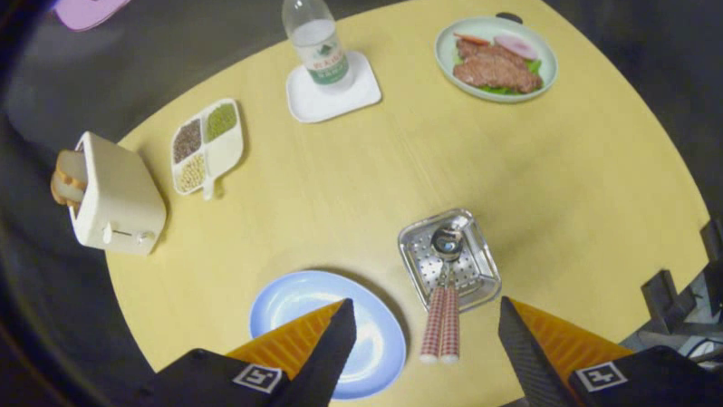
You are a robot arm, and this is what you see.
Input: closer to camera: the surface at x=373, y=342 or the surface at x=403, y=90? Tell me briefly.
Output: The surface at x=373, y=342 is nearer.
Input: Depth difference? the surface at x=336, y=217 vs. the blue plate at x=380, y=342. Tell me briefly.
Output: Approximately 0.062 meters.
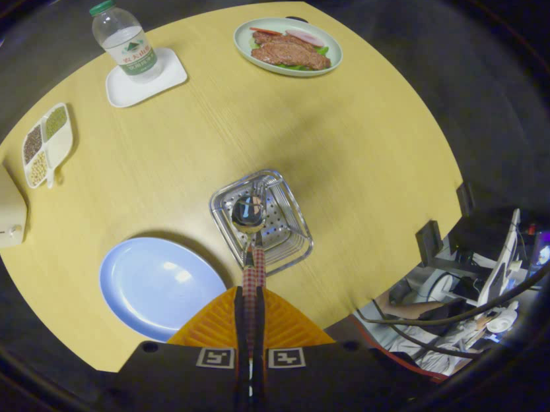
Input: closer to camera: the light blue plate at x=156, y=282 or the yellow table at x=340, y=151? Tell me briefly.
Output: The light blue plate is nearer.
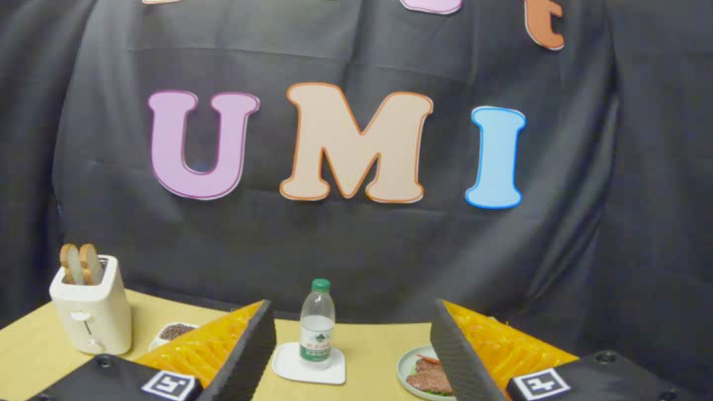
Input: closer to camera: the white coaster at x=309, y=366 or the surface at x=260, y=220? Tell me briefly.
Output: The white coaster at x=309, y=366 is nearer.
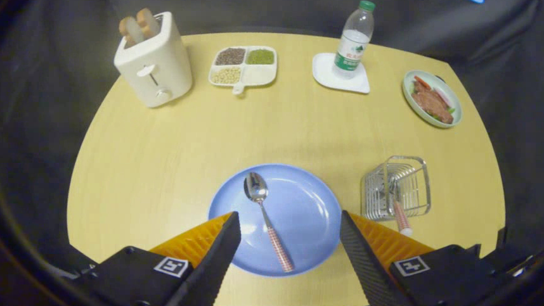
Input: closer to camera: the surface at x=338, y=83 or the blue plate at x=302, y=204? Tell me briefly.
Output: The blue plate at x=302, y=204 is nearer.
